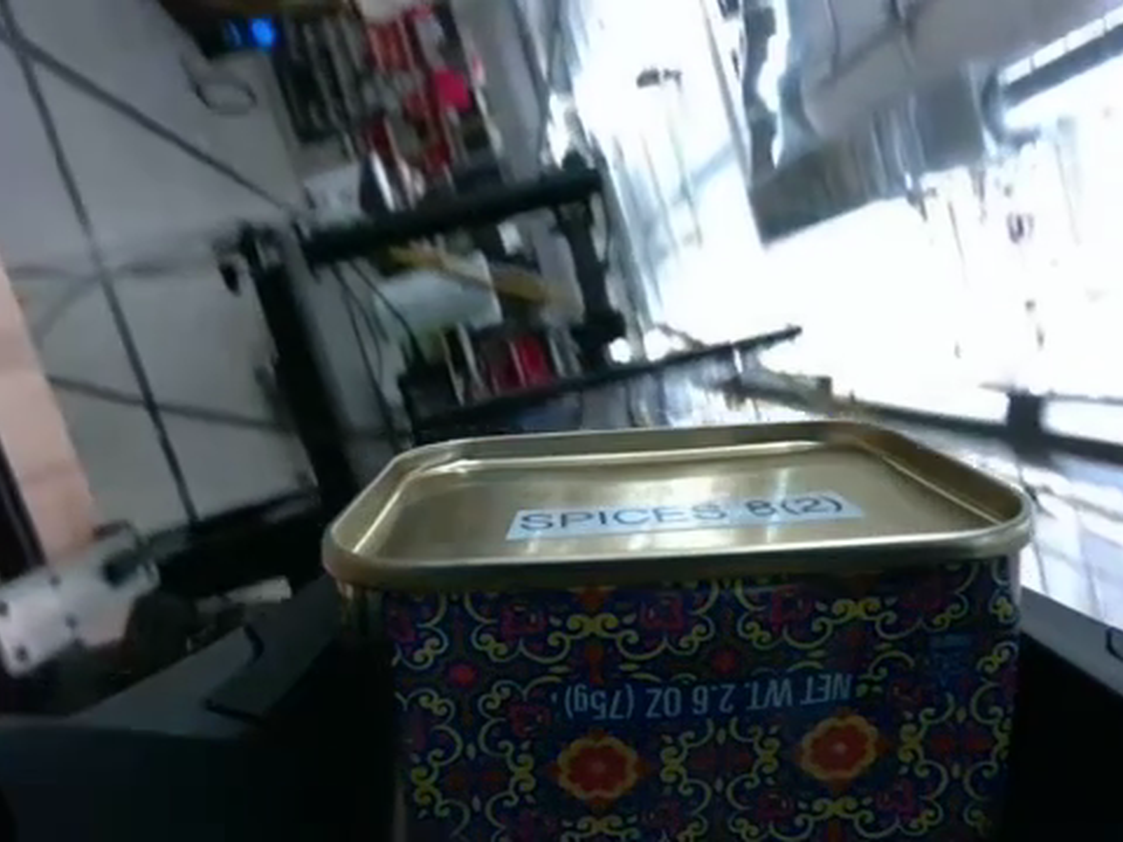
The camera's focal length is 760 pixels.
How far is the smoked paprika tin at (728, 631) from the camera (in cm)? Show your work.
Real size ≈ 5.8 cm
Endpoints: (366, 634), (1017, 629)
Size in pixels = √((1017 − 366)² + (634 − 629)²) = 651 px
Depth = focal length × real size / size in pixels = 760 × 5.8 / 651 = 6.8 cm
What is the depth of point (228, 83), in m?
4.248
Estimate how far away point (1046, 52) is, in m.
2.227
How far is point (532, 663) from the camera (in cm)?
6.6
